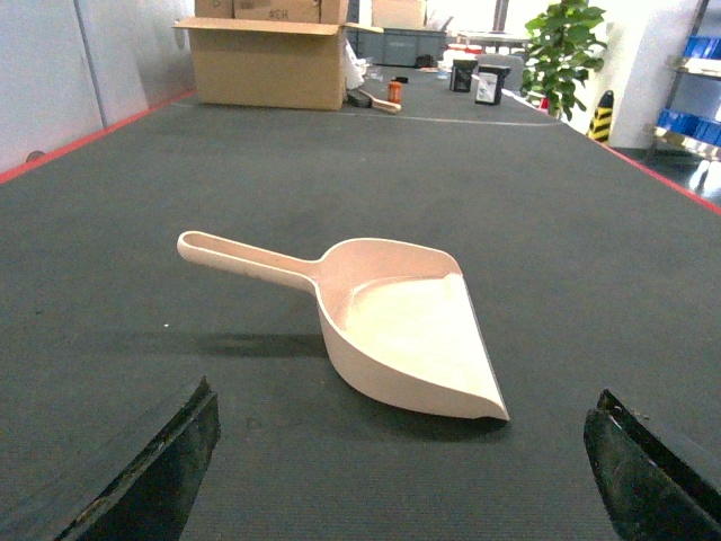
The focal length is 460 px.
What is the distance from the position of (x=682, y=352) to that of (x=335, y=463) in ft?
1.20

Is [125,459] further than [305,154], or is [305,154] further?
[305,154]

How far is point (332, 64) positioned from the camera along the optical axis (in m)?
1.39

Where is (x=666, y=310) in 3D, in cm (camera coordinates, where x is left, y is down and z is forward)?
(-33.9, 3.5, 51.5)

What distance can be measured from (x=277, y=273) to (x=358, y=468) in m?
0.18

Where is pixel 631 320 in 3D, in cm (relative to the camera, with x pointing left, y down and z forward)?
(-28.7, 4.4, 49.5)

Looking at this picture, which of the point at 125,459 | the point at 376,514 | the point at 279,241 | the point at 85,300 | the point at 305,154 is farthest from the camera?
the point at 305,154

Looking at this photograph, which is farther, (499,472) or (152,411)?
(499,472)

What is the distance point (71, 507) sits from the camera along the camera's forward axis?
0.209 ft

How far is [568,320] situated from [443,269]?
15.0 cm

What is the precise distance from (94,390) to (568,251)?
1.940 ft

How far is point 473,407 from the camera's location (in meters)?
0.35

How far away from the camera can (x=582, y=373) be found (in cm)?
41.4

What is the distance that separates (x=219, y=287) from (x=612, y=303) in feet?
1.48

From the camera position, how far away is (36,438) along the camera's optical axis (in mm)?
326

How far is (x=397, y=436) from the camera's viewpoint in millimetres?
343

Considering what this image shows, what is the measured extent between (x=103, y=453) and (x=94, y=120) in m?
1.24

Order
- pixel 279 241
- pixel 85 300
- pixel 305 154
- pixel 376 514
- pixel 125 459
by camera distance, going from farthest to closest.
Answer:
pixel 305 154
pixel 279 241
pixel 85 300
pixel 376 514
pixel 125 459

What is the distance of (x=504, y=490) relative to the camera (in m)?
0.31

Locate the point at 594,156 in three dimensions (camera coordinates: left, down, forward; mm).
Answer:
(-552, -307, 1110)

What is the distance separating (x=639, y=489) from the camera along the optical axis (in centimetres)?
8.2

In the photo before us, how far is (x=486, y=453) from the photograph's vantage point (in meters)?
0.33
